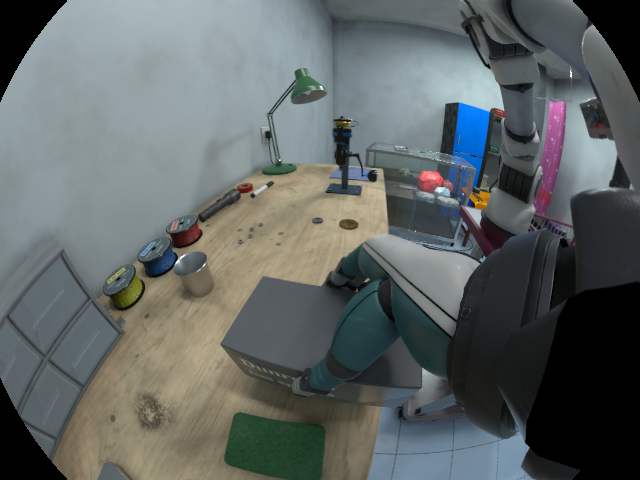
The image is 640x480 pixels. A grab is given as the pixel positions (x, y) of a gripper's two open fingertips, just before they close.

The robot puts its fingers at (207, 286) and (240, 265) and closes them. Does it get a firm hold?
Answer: No

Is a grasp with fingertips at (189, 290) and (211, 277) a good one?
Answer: No

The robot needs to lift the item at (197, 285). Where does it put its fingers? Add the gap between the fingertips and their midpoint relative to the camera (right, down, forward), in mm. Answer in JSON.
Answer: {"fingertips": [[182, 294], [218, 273]], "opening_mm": 75, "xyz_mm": [-203, 75, 312]}

